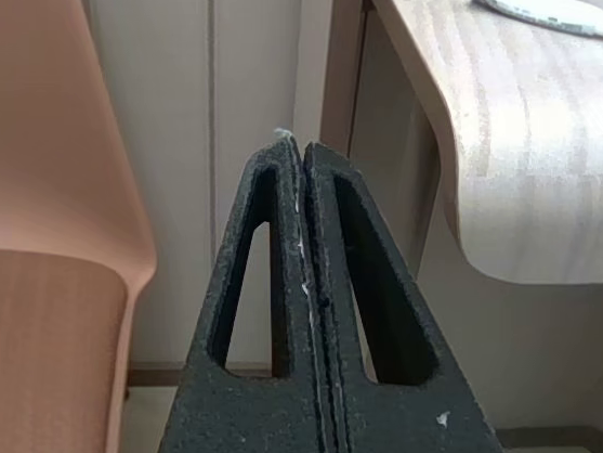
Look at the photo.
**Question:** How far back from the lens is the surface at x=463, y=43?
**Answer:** roughly 32.3 centimeters

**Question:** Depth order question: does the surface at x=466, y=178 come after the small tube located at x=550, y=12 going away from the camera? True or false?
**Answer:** false

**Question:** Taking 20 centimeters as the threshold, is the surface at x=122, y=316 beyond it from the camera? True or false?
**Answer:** true

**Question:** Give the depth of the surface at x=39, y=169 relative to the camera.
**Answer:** roughly 60.6 centimeters

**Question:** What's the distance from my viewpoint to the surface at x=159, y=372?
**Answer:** roughly 95.7 centimeters

